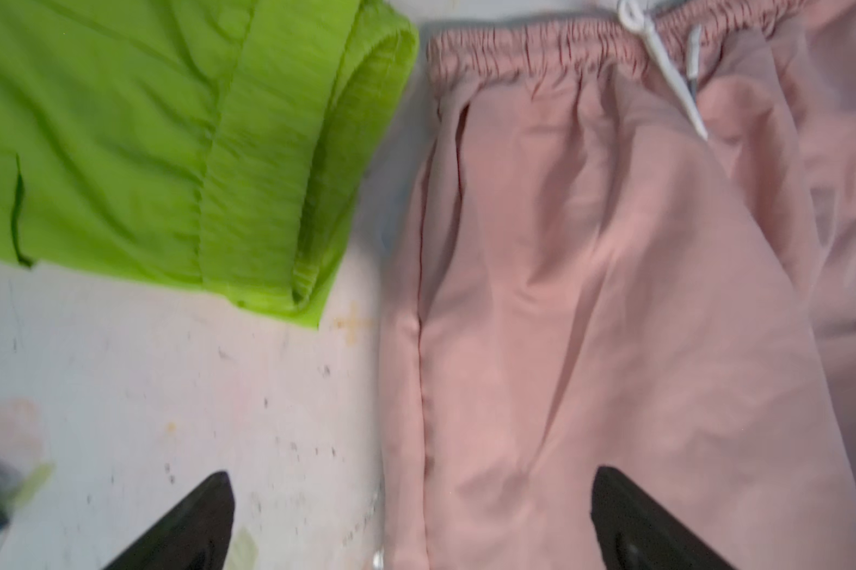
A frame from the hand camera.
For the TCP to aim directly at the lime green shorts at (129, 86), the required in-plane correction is 13 centimetres left and 8 centimetres up.
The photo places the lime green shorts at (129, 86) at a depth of 17 centimetres.
